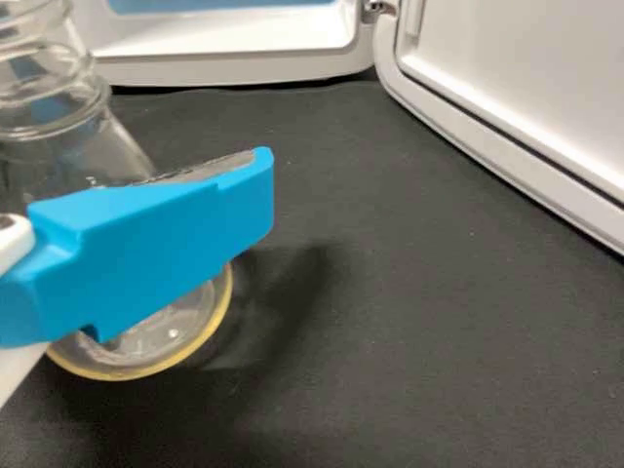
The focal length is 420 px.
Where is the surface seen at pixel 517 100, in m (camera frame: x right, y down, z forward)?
(0.112, -0.072, 0.230)

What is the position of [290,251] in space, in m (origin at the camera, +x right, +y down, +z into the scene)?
(-0.010, 0.009, 0.224)

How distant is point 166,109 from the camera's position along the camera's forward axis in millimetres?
330

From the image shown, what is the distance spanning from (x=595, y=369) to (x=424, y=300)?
7.1cm

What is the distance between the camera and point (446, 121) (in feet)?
0.909

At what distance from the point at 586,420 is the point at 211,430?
14.0 cm

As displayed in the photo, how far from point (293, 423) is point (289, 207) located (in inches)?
4.84

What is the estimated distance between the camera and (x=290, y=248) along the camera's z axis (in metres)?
0.225

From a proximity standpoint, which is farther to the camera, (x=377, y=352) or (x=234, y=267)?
(x=234, y=267)

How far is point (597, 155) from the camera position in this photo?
20.2 cm

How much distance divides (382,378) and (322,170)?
142 millimetres

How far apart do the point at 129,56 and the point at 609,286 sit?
34.6 cm

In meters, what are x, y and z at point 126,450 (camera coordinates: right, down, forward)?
(-0.067, 0.079, 0.158)

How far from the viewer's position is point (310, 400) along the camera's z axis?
0.168 metres

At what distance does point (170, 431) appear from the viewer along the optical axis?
0.162 m

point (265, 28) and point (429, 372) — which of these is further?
point (265, 28)

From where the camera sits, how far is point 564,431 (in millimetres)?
157

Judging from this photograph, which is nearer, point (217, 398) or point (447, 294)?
point (217, 398)

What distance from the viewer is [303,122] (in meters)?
0.311

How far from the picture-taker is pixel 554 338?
183 millimetres

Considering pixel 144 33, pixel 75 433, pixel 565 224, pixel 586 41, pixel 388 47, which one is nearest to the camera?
pixel 75 433

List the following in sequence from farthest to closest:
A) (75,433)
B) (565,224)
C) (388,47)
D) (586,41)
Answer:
(388,47) > (565,224) > (586,41) > (75,433)

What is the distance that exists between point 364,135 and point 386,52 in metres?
0.064
